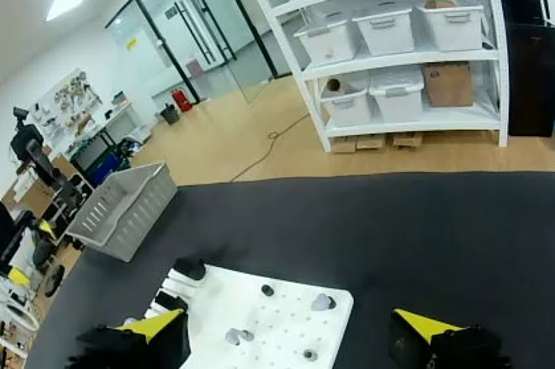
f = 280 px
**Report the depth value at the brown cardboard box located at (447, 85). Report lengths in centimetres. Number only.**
130.4

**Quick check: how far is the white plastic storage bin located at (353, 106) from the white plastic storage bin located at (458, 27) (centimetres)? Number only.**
77.5

